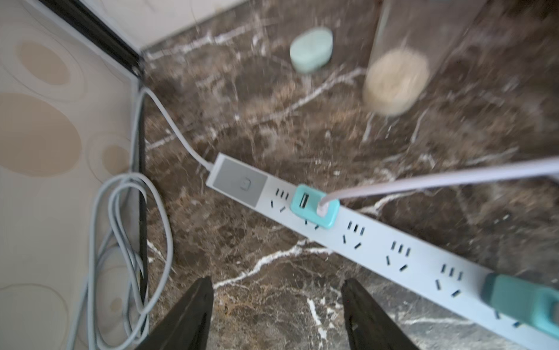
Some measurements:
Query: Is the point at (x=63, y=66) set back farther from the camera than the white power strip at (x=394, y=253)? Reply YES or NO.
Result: YES
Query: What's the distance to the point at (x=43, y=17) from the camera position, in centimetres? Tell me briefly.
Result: The z-distance from the camera to the point at (x=43, y=17) is 30.1 centimetres.
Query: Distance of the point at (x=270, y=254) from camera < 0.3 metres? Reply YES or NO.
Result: YES
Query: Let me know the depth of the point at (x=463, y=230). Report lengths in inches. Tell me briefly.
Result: The depth of the point at (x=463, y=230) is 8.2 inches.
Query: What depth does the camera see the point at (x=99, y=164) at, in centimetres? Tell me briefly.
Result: From the viewpoint of this photo, the point at (x=99, y=164) is 32.6 centimetres away.
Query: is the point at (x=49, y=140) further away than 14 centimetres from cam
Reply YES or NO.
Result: YES
